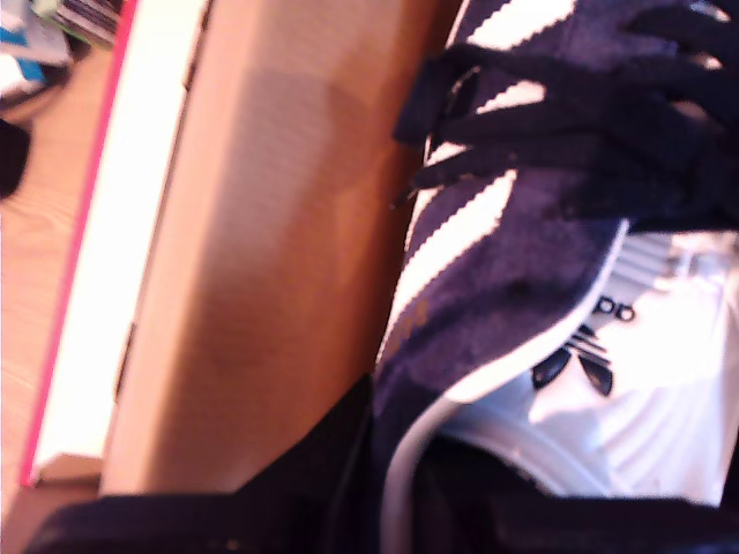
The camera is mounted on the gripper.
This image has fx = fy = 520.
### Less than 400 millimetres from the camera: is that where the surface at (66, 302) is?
yes

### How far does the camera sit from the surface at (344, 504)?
Estimated at 84 millimetres.

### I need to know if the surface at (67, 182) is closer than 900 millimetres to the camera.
yes

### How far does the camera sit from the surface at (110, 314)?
Around 313 millimetres.

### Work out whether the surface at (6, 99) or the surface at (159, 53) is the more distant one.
The surface at (6, 99) sits farther back.

